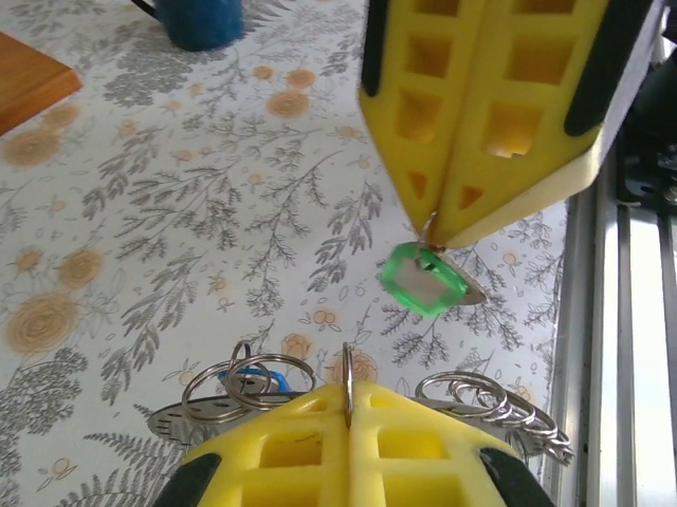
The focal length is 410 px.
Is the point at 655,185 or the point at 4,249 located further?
the point at 655,185

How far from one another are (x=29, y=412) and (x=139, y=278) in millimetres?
95

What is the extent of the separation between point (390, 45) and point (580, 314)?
25.1 centimetres

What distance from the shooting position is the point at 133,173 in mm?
329

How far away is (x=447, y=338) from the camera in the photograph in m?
0.259

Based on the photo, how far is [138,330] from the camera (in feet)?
0.845

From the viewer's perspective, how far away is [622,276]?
28.7 centimetres

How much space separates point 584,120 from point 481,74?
0.020m

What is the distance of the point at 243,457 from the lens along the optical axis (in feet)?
0.207

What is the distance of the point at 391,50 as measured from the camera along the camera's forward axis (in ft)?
0.281

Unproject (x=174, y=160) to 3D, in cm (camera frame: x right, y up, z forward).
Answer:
(-13.9, 7.8, 33.8)

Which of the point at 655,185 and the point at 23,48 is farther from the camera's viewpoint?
the point at 23,48

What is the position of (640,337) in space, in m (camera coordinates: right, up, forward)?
(0.192, -0.054, 0.262)

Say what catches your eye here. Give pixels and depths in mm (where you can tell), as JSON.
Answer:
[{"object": "bench", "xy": [159, 211], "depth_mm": 309}, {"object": "keyring", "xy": [493, 398]}, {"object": "green key", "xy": [421, 282], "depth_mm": 105}]

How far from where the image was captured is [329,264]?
287mm

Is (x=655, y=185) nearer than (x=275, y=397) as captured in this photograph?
No

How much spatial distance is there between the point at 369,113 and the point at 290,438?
69mm

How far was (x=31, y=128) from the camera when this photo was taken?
0.356 m
